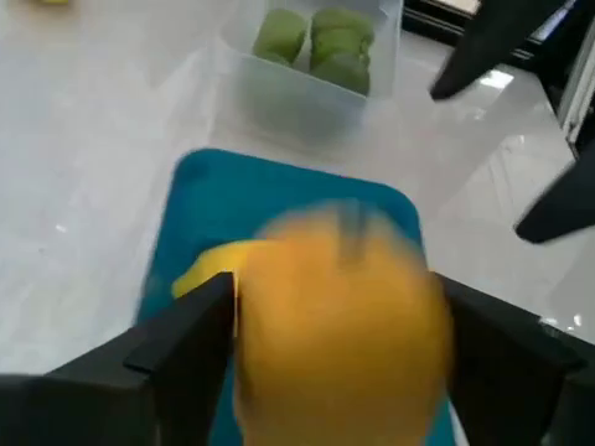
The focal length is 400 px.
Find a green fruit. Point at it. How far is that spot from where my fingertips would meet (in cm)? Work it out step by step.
Where the fingertips would meet: at (326, 297), depth ≈ 11.0 cm
Green fruit: at (282, 31), depth ≈ 35.6 cm
Ahead = object depth - fingertip depth = 35.6 - 11.0 = 24.6 cm
Right of the fingertips ≈ -1.7 cm
Down from the fingertips ≈ -19.4 cm
Distance = √(ahead² + right² + down²) = √(24.6² + (-1.7)² + (-19.4)²) = 31.4 cm
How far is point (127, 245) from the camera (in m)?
0.235
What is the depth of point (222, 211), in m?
0.225
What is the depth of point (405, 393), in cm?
7.9
